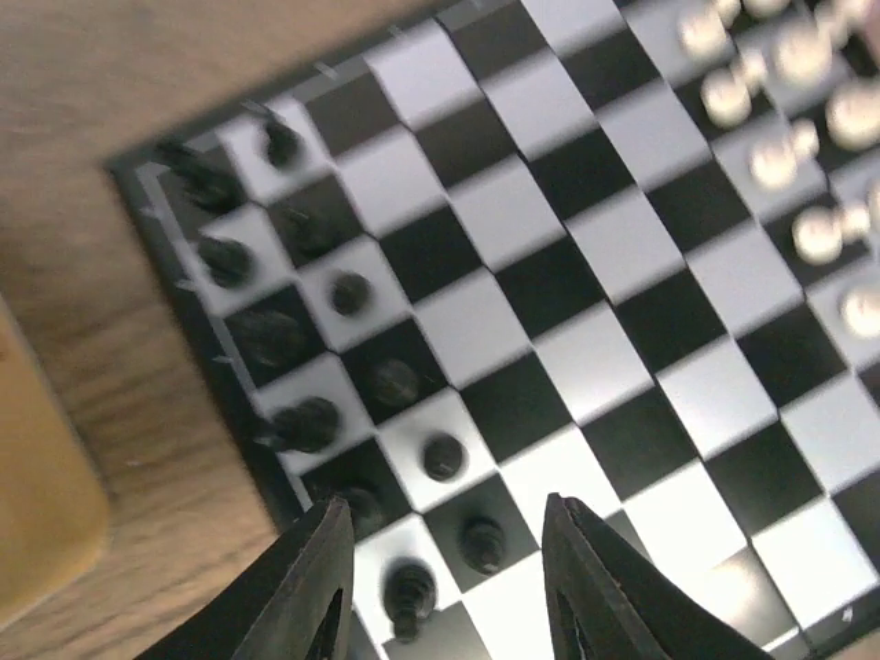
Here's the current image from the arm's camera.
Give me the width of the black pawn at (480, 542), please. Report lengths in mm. 15 millimeters
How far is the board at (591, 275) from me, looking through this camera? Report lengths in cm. 19.5 centimeters
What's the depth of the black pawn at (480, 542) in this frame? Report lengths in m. 0.182 meters
